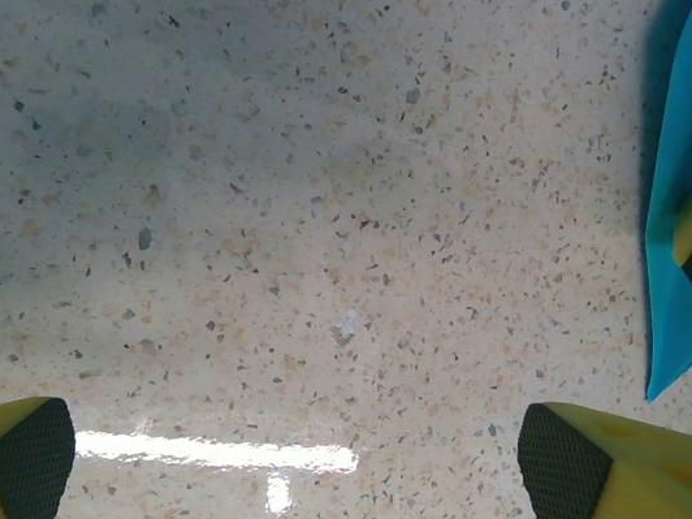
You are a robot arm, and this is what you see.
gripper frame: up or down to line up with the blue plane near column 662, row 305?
Down
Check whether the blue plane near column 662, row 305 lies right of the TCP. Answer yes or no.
Yes
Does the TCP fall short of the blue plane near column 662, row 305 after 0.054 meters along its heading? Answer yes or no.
Yes
